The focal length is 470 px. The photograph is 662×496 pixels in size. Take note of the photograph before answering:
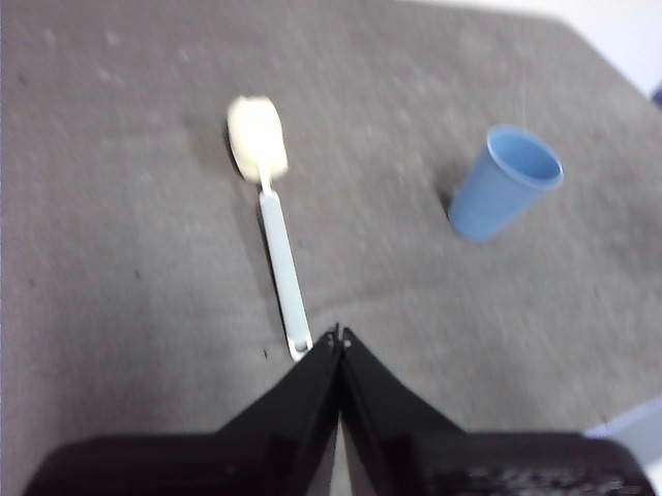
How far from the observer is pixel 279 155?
475 mm

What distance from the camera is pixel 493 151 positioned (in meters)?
0.494

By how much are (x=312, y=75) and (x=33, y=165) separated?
0.351 m

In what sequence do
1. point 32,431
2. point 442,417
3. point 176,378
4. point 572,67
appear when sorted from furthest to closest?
point 572,67 → point 176,378 → point 32,431 → point 442,417

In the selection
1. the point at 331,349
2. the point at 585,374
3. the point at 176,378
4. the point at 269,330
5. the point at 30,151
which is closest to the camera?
the point at 331,349

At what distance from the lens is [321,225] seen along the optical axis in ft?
1.549

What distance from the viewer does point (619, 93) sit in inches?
35.58

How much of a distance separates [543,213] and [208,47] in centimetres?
47.1

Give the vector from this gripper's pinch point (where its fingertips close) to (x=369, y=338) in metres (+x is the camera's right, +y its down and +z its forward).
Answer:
(0.027, 0.052, 0.276)

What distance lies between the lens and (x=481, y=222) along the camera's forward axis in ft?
1.652

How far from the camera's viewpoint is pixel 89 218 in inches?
15.52

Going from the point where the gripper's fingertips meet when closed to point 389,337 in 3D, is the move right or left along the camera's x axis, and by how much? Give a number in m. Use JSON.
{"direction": "right", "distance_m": 0.045}

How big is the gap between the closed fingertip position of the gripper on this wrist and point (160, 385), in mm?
246

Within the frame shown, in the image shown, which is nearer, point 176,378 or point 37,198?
point 176,378

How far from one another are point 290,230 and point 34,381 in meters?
0.235

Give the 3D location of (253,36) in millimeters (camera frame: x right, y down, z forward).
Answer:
(-114, -285, 632)

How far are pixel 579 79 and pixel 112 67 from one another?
801mm

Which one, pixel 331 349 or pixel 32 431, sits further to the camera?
pixel 32 431

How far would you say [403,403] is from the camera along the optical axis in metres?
0.089

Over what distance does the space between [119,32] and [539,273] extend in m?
0.557

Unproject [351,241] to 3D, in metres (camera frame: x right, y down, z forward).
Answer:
(0.012, -0.007, 0.471)

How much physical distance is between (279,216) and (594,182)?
1.611 ft

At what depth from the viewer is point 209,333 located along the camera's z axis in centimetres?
36.6

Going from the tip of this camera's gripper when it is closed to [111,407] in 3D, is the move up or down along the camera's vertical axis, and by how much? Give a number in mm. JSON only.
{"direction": "down", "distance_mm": 79}

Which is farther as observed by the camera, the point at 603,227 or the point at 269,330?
the point at 603,227

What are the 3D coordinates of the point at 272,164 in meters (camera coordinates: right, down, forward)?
(-0.066, -0.084, 0.468)

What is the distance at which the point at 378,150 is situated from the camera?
22.54 inches
